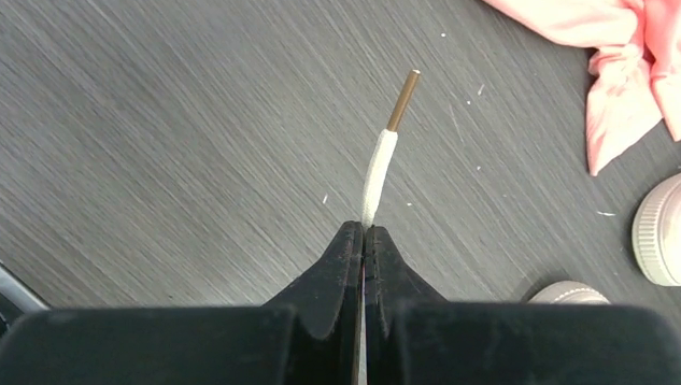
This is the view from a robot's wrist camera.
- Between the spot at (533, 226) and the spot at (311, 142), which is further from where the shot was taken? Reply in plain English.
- The spot at (533, 226), I'd say.
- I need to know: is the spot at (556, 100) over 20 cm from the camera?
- yes
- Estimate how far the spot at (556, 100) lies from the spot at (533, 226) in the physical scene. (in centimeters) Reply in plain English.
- Around 11.9 cm.
